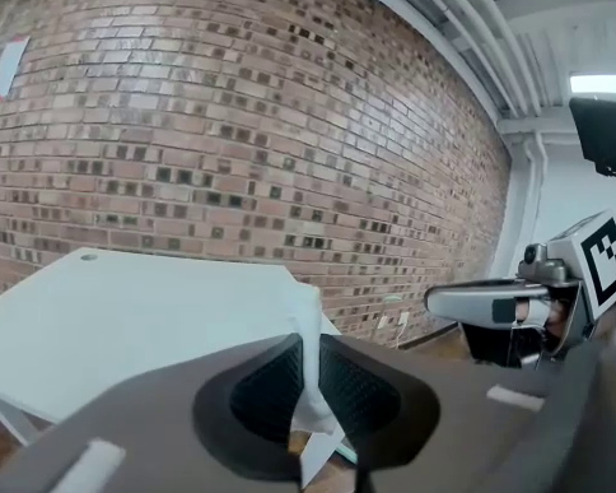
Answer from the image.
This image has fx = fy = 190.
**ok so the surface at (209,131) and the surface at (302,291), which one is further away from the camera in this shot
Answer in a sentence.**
That would be the surface at (209,131).

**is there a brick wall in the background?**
yes, there's a brick wall behind everything.

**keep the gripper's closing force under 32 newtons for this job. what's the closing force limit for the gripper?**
32 newtons

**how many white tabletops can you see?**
just one

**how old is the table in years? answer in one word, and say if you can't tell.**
unknown

